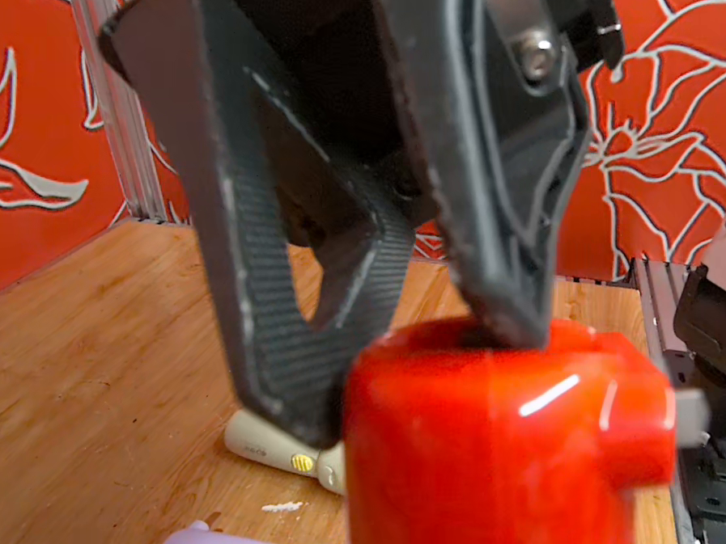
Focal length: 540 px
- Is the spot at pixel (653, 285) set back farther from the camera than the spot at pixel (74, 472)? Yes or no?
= Yes
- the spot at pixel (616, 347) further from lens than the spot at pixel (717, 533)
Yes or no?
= No
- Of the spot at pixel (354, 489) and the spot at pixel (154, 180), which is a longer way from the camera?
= spot at pixel (154, 180)
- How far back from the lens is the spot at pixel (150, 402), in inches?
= 21.1
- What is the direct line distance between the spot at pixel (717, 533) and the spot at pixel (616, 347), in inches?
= 16.3
